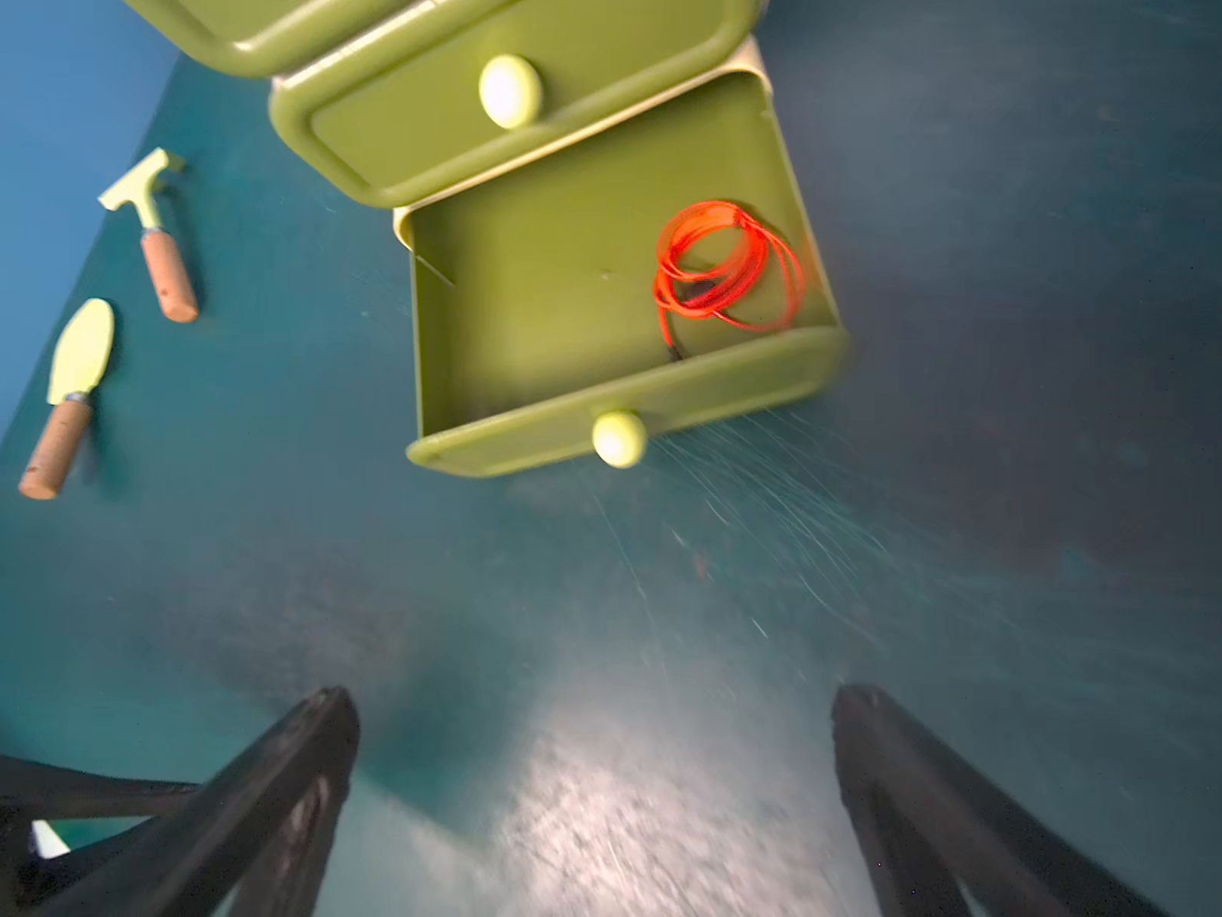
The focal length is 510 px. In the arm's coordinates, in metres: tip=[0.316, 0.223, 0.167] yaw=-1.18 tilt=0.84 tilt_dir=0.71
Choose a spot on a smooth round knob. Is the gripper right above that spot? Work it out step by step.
Smooth round knob: pixel (508, 78)
Spot straight below the gripper: (699, 666)
Offset right in the picture ≈ -0.042 m
Offset up in the picture ≈ 0.201 m
Picture right, in the arm's axes = (cos(yaw), sin(yaw)) = (cos(-1.18), sin(-1.18)) = (0.381, -0.925)
Picture up, in the arm's axes = (-sin(yaw), cos(yaw)) = (0.925, 0.381)
Move = offset right × picture right + offset up × picture up = -0.042 × (0.381, -0.925) + 0.201 × (0.925, 0.381) = (0.170, 0.115) m
New position = tip + move = (0.316, 0.223) + (0.170, 0.115) = (0.486, 0.338) m
Distance to move = √(0.170² + 0.115²) = 0.205 m
Lined up (within 0.02 m)? 0.205 ≥ 0.02, so no
